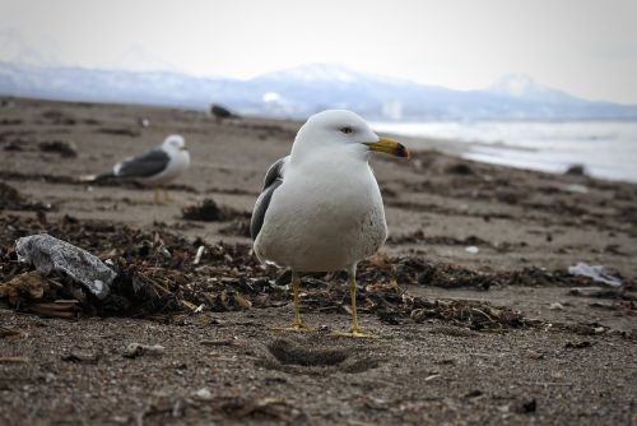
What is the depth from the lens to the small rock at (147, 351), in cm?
334.8
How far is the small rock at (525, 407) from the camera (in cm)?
285.9
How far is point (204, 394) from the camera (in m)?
2.801
